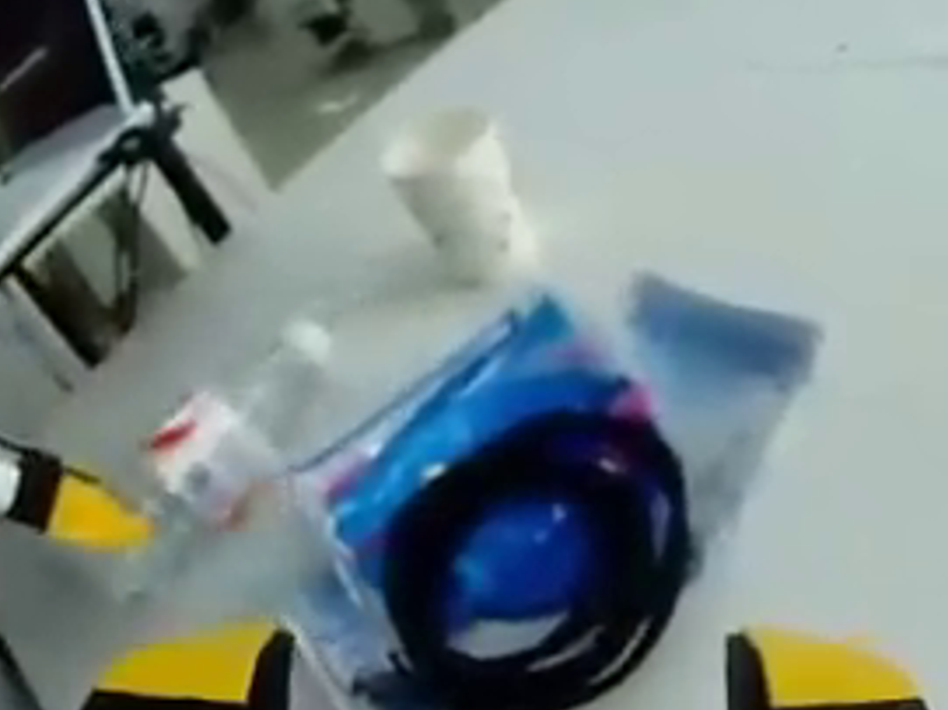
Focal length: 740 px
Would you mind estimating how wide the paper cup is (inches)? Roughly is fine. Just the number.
2
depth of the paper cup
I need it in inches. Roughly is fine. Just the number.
15
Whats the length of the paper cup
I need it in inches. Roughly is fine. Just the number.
4
